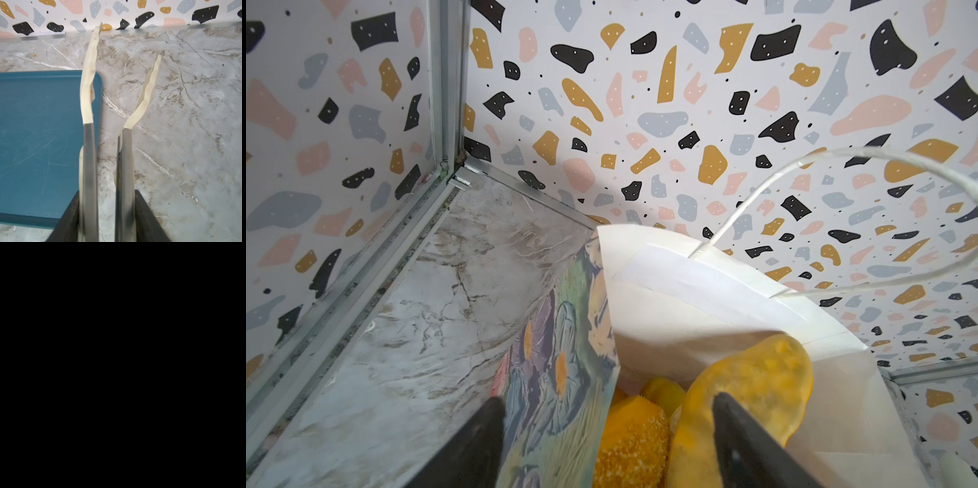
Range to the tray at pixel (1, 136) in cm? -> 24.1 cm
Range to pixel (137, 83) in cm? -> 28.9 cm
Range to pixel (202, 188) in cm? -> 21.5 cm
Range to pixel (161, 230) in cm? -> 6.4 cm
Range to pixel (196, 146) in cm? -> 23.8 cm
